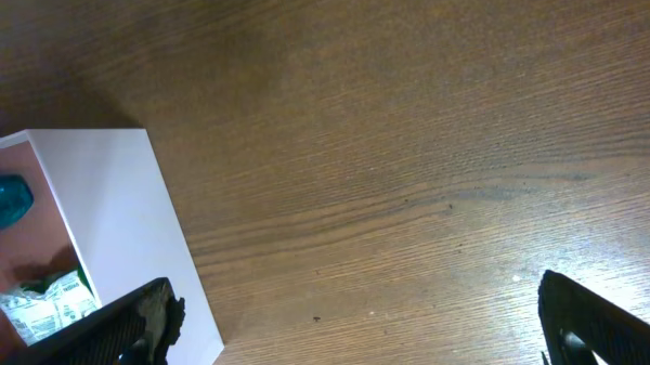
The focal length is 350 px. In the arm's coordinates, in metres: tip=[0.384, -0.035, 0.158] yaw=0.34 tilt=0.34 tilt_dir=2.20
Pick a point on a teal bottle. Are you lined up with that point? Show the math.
Teal bottle: pixel (20, 206)
Spot straight below the gripper: (367, 193)
Error right in the picture ≈ -0.281 m
Error up in the picture ≈ -0.016 m
Picture right, in the arm's axes = (cos(yaw), sin(yaw)) = (cos(0.34), sin(0.34)) = (0.943, 0.333)
Picture up, in the arm's axes = (-sin(yaw), cos(yaw)) = (-0.333, 0.943)
Move = error right × picture right + error up × picture up = -0.281 × (0.943, 0.333) + (-0.016) × (-0.333, 0.943) = (-0.260, -0.109) m
Goal = tip + move = (0.384, -0.035) + (-0.260, -0.109) = (0.124, -0.144) m
Length of the move = √((-0.260)² + (-0.109)²) = 0.282 m
Lined up (within 0.02 m)? 0.282 ≥ 0.02, so no
